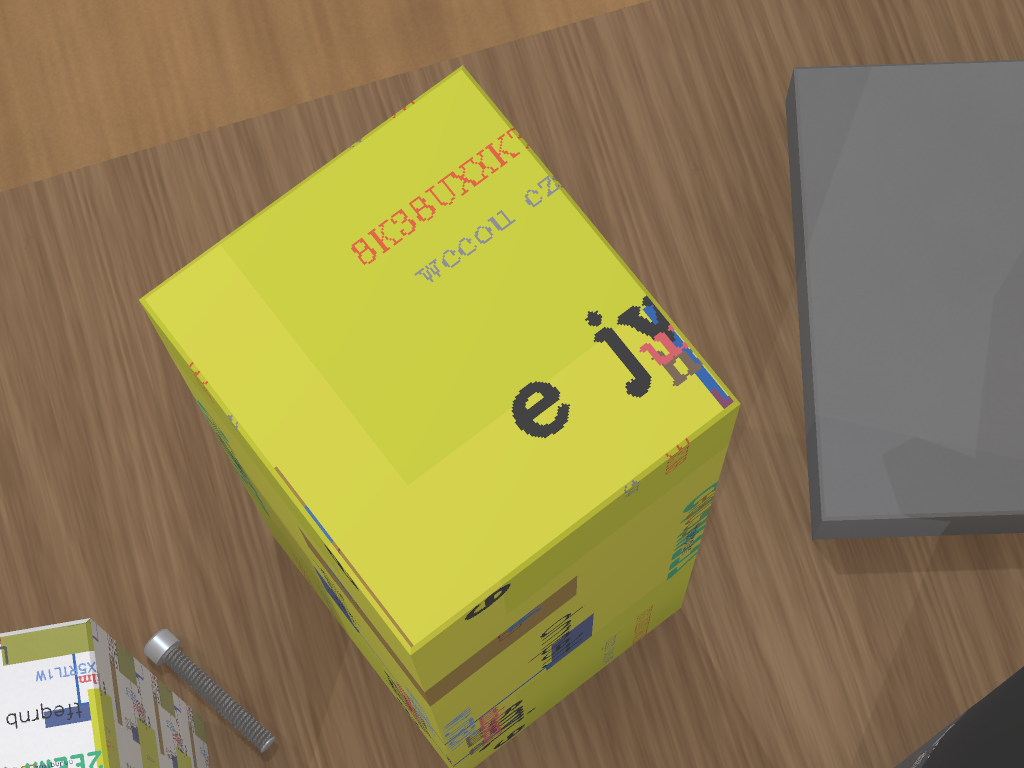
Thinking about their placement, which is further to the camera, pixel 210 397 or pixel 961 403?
pixel 961 403

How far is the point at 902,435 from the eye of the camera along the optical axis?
578 millimetres

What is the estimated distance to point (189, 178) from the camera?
622mm

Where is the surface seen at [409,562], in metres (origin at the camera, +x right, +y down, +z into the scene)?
(-0.016, 0.028, 0.395)

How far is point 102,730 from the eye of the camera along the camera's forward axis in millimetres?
439

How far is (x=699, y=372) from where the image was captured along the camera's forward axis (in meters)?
0.402

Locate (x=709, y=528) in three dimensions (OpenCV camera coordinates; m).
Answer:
(0.047, 0.034, 0.598)

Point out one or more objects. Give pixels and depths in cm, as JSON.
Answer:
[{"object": "box", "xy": [456, 415], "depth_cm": 40.0}]

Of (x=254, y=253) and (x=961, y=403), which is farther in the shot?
(x=961, y=403)

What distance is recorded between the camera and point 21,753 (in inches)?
17.25

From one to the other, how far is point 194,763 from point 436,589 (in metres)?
0.181

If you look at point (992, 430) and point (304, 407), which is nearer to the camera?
point (304, 407)

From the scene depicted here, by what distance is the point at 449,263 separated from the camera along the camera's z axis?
0.407 m

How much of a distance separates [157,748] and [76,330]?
145mm

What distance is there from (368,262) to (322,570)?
0.089m

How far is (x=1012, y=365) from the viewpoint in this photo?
581 millimetres

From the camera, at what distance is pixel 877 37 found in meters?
0.628

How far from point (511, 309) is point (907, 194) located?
0.696ft
